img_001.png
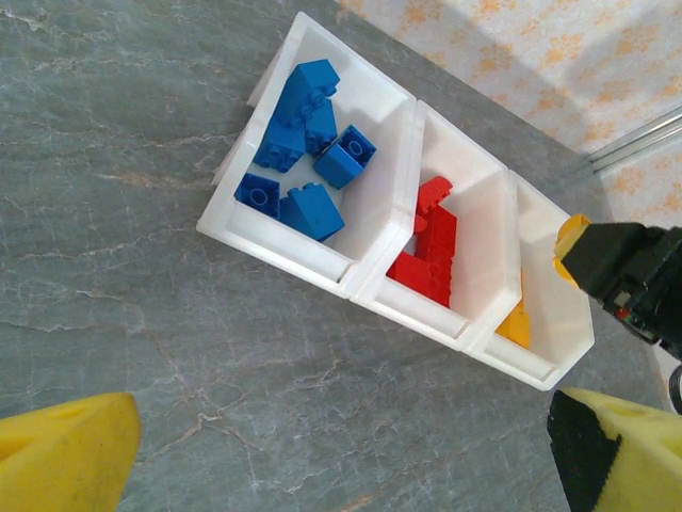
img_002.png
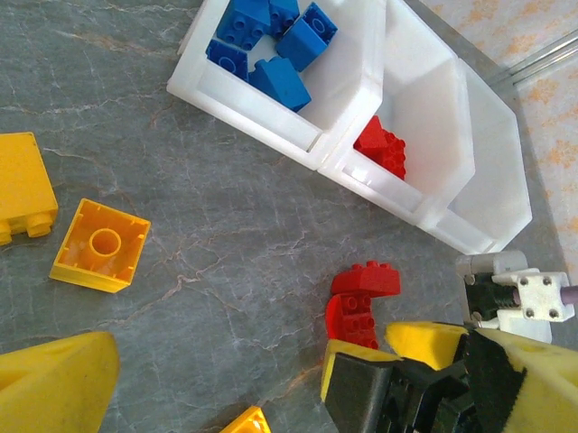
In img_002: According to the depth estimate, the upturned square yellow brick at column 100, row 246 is 16.3 cm from the camera.
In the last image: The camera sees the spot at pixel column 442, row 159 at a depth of 32.0 cm.
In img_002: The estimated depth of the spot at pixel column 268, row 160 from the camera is 28.2 cm.
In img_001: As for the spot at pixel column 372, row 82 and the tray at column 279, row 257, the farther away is the spot at pixel column 372, row 82.
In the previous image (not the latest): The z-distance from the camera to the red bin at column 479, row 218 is 40.1 cm.
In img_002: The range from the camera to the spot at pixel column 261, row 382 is 22.7 cm.
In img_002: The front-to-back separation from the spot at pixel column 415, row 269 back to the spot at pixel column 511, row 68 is 38.3 cm.
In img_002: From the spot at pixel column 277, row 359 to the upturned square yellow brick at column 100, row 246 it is 13.8 cm.
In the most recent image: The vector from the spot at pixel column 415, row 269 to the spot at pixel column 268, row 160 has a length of 18.8 cm.
